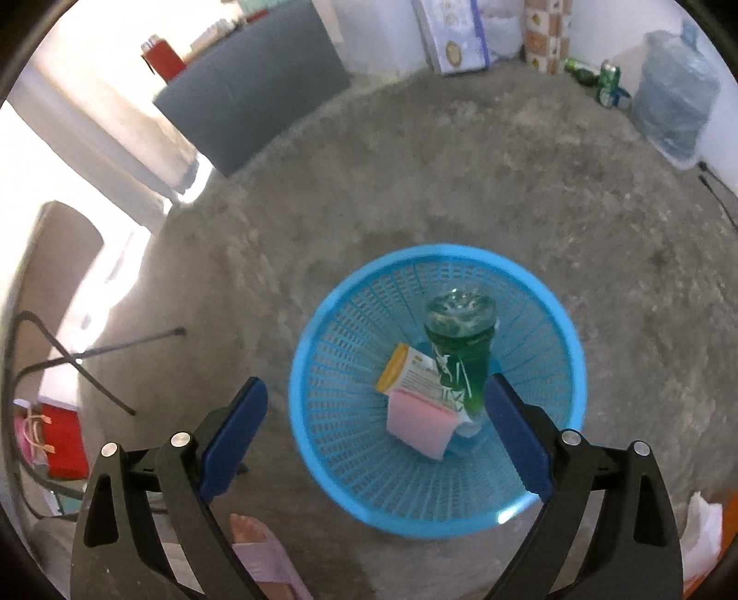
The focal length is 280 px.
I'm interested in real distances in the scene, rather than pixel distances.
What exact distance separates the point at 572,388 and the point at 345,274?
1.326 feet

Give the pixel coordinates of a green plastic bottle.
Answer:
(461, 360)

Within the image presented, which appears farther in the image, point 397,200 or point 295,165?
point 295,165

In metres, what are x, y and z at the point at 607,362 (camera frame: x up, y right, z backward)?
(-0.092, 0.350, -0.317)

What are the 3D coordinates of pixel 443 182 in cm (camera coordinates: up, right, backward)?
(23.7, 12.8, -51.1)

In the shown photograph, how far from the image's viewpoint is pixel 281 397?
1.484 feet

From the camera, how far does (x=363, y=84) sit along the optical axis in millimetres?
764

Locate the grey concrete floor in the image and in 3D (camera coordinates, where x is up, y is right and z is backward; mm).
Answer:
[415, 184], at (236, 74, -527)

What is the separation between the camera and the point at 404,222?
0.500m

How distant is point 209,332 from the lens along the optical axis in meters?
0.547

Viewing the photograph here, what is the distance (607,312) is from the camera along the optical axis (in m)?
0.341

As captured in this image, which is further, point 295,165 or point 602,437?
point 295,165

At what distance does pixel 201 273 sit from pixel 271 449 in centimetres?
47.4

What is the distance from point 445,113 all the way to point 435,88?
16.4 centimetres

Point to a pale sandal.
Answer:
(258, 549)

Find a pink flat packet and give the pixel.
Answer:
(416, 424)

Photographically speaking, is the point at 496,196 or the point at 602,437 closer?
the point at 602,437

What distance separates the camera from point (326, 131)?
0.689m

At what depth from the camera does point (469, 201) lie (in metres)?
0.480

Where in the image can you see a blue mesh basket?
(322, 442)

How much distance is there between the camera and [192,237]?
2.295 ft

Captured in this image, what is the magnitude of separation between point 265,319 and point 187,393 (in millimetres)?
282
